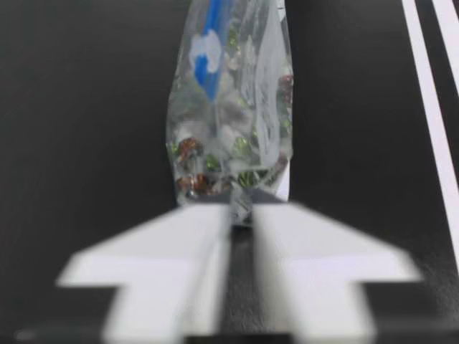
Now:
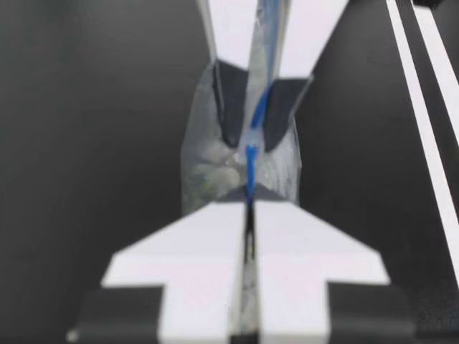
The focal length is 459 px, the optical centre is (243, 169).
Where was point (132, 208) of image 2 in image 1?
[131, 116]
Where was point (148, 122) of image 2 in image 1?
[145, 38]
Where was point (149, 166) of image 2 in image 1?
[147, 79]
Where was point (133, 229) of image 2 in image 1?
[132, 136]
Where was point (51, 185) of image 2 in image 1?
[51, 95]
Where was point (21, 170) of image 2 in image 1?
[21, 80]
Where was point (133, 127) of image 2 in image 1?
[131, 42]
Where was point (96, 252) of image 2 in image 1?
[97, 156]
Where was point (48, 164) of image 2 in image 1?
[47, 75]
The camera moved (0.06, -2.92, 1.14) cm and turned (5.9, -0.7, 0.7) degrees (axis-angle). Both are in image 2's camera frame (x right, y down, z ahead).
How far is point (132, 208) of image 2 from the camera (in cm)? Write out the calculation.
Same point in image 1: (131, 116)
Lens distortion: small
Corrected for the turn = (131, 116) rotated by (-5.9, 0.7, -0.7) degrees = (137, 165)
Parallax in y = 165 - 208 = -43 px
Pixels from centre = 165 - 169 = -4 px
Depth = (focal length * move down - pixels from centre * move ahead) / parallax = (459 * (-2.92) - (-4) * 1.14) / (-43) = (-1340.28 - (-4.56)) / (-43) = -1335.72 / (-43) = 31.1 cm
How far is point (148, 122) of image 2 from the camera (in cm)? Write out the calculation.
Same point in image 1: (145, 38)
Lens distortion: small
Corrected for the turn = (145, 38) rotated by (-5.9, 0.7, -0.7) degrees = (152, 89)
Parallax in y = 89 - 122 = -33 px
Pixels from centre = 89 - 169 = -80 px
Depth = (focal length * move down - pixels from centre * move ahead) / parallax = (459 * (-2.92) - (-80) * 1.14) / (-33) = (-1340.28 - (-91.2)) / (-33) = -1249.08 / (-33) = 37.9 cm
